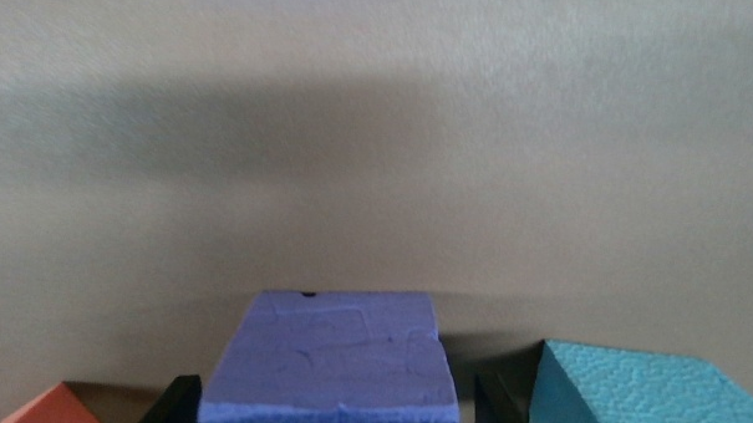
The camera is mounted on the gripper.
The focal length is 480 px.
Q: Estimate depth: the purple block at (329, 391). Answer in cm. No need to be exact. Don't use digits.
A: eleven centimetres
